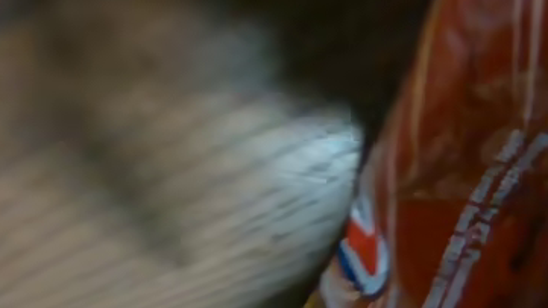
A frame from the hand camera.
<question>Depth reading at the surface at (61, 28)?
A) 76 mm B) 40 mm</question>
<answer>A) 76 mm</answer>
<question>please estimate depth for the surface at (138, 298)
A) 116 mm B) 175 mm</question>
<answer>A) 116 mm</answer>
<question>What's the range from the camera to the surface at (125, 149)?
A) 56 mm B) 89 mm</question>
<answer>B) 89 mm</answer>
